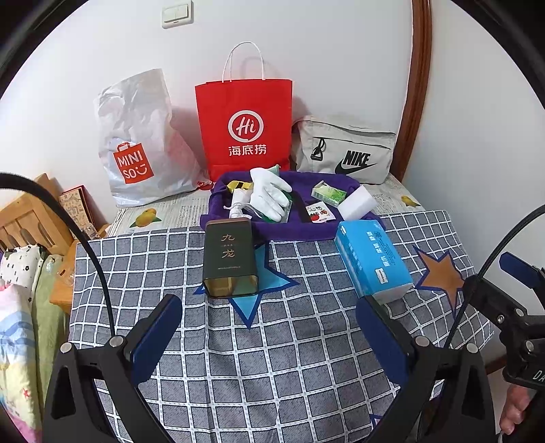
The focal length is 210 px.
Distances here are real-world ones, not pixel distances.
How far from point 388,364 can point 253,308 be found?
260 millimetres

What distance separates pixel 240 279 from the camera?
288 mm

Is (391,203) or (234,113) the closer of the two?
(234,113)

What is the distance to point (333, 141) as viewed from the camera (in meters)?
0.51

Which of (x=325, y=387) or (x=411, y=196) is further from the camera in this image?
(x=411, y=196)

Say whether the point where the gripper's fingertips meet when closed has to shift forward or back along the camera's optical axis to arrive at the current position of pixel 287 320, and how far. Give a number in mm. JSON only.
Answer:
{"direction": "forward", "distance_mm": 164}

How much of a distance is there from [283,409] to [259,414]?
32 mm

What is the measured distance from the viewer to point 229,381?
223 millimetres

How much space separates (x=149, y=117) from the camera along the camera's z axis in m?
0.33

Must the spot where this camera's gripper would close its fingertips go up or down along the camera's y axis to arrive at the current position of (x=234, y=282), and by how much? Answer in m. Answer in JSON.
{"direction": "down", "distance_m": 0.030}

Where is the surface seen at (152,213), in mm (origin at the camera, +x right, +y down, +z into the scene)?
(-291, -58, 461)

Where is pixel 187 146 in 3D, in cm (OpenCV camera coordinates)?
(-20.9, -23.2, 47.4)

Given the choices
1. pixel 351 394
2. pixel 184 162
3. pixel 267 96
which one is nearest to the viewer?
pixel 351 394

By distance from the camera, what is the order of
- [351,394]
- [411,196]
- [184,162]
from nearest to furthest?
[351,394]
[184,162]
[411,196]

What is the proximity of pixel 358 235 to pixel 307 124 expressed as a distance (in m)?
0.34

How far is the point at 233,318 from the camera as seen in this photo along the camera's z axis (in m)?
0.30

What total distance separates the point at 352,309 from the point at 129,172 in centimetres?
53.4

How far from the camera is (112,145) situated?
33.3 centimetres

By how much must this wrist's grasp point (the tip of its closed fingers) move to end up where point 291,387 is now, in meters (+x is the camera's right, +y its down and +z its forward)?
(0.030, 0.166, 0.094)

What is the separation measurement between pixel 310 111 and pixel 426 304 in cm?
61.8

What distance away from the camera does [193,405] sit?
0.643 feet

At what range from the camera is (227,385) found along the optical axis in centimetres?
21.8

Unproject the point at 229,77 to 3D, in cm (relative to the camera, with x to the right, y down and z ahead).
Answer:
(-11.2, -45.3, 46.1)

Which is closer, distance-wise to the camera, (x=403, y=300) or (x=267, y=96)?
(x=403, y=300)

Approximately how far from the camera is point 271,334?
278 mm

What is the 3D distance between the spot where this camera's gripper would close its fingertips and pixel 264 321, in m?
0.19

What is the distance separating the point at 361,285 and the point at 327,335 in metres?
0.10
